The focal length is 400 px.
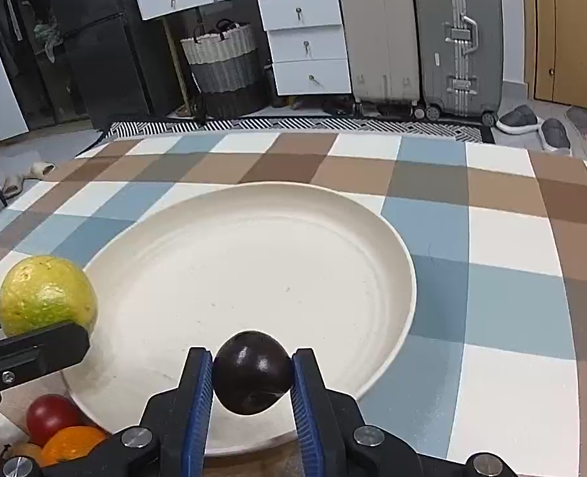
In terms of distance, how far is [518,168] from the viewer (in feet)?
1.056

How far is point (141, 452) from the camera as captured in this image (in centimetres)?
6.8

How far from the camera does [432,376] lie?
176 mm

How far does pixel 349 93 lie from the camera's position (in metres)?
1.817

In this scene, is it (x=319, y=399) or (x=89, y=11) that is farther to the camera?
(x=89, y=11)

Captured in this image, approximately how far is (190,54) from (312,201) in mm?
1948

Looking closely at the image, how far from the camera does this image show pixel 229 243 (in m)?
0.273

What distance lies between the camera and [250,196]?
0.290 metres

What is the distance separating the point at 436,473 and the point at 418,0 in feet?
5.568

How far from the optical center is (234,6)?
1894 mm

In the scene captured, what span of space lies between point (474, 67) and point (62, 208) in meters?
1.612

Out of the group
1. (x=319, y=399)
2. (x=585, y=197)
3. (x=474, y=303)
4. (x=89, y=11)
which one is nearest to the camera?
(x=319, y=399)

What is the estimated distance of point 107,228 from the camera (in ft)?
1.087

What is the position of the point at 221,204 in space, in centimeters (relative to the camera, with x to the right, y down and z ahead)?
(-5.3, -2.6, 29.1)

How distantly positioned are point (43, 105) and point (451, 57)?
2.803 meters

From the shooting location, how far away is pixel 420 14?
4.521 feet

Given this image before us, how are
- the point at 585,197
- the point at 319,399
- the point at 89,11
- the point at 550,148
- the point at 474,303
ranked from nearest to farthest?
the point at 319,399, the point at 474,303, the point at 585,197, the point at 550,148, the point at 89,11

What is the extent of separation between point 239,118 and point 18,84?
1985 mm

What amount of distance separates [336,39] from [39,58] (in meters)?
2.125

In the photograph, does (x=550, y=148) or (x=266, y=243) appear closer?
(x=266, y=243)

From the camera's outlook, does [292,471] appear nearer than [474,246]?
Yes

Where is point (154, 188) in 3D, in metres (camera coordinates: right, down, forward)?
(-0.139, -0.051, 0.380)

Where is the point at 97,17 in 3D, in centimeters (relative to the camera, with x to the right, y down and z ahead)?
(-106.4, -129.2, 179.8)
